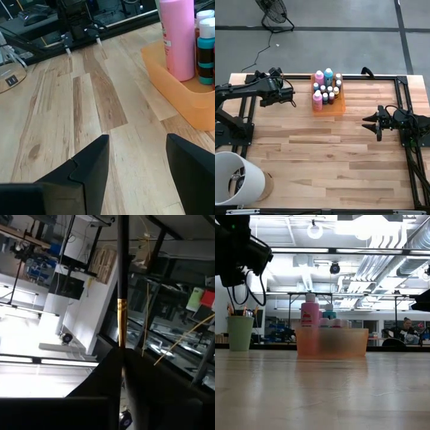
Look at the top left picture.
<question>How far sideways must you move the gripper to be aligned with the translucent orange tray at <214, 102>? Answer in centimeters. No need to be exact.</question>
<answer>right: 9 centimetres</answer>
